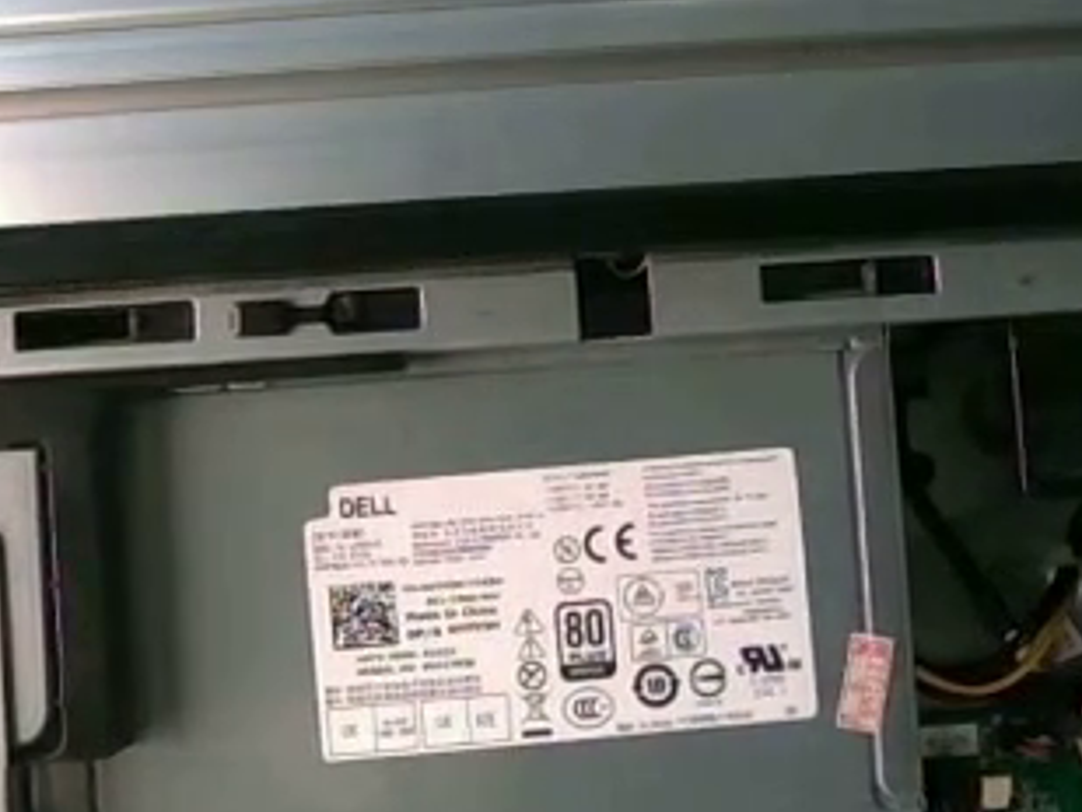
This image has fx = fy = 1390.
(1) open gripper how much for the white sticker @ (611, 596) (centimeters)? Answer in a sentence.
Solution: Edge to edge, the white sticker @ (611, 596) spans 4.2 centimeters.
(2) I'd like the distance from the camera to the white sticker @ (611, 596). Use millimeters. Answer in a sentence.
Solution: From the lens, the white sticker @ (611, 596) is about 216 millimeters away.
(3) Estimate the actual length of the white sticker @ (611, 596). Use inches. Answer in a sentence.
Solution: Measured along its longest side, the white sticker @ (611, 596) is about 3.0 inches.
